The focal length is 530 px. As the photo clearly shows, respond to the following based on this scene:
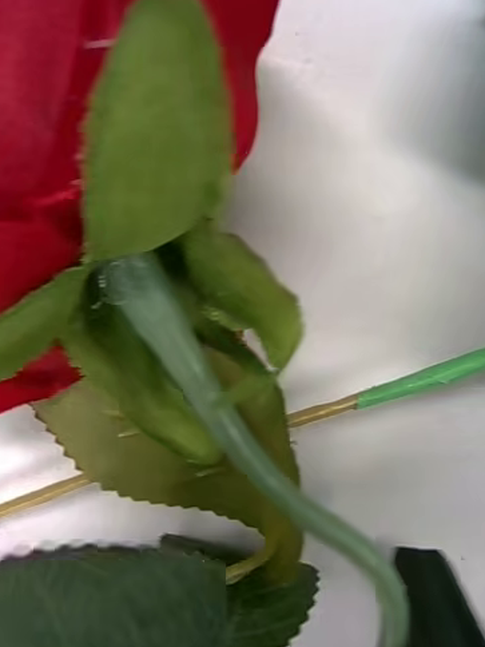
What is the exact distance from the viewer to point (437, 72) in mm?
118

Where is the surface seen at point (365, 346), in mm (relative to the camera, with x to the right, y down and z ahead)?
(29, 5, 122)

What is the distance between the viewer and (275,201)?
0.117 meters

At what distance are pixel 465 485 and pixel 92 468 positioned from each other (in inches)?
3.44

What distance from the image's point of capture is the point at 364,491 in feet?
0.409

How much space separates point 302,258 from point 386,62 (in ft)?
0.162

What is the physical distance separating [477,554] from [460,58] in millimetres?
120

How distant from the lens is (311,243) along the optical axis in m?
0.119

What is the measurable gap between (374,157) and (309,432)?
66mm

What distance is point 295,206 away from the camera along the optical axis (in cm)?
11.7

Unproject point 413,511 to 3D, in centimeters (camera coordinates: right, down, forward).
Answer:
(4.1, 4.5, 12.6)

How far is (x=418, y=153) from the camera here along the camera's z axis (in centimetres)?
11.9

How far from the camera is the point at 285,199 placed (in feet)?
0.384

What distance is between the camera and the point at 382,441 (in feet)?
0.407

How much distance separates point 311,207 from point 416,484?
7.1 cm

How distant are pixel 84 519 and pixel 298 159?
0.094 m

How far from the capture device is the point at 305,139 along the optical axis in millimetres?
116

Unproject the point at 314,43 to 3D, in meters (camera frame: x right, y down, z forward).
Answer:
(0.016, -0.063, 0.115)
